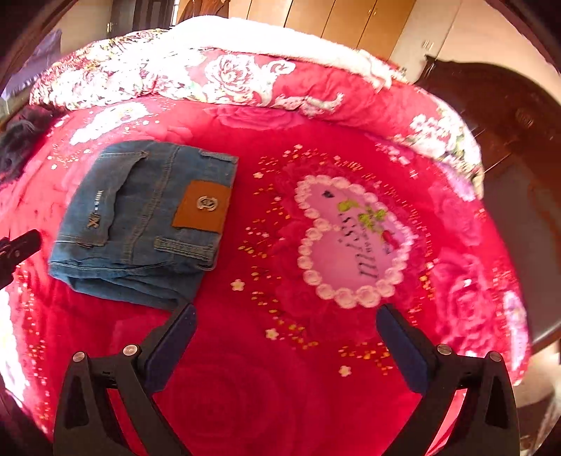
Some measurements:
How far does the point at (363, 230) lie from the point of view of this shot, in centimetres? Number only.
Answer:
32.1
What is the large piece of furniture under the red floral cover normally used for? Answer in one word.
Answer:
Sleeping
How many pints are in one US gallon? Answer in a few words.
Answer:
Eight pints
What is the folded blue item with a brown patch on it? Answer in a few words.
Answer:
A pair of denim jeans
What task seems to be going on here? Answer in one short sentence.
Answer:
The gripper seems to be folding or handling a pair of jeans on a bed.
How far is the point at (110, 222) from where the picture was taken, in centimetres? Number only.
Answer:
17.3
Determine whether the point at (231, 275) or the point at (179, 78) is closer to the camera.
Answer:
point at (231, 275)
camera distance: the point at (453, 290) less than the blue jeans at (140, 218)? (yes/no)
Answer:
No.
